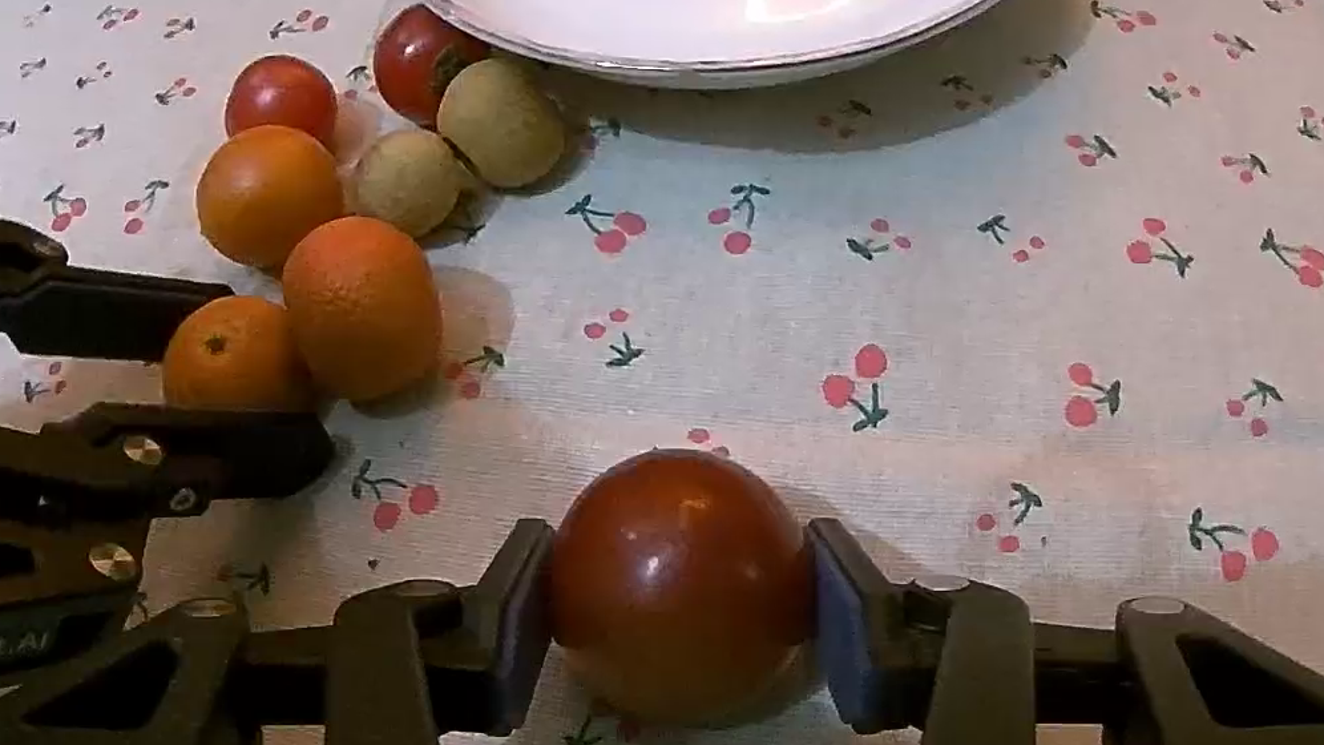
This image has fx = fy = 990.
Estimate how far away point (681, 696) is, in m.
0.122
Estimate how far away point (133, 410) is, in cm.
14.4
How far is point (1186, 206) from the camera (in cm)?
20.6
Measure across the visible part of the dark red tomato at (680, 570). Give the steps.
Physical size ≈ 3.8 cm
Edges: (675, 450), (688, 728)
Size in pixels = √((688 - 675)² + (728 - 450)²) = 278 px
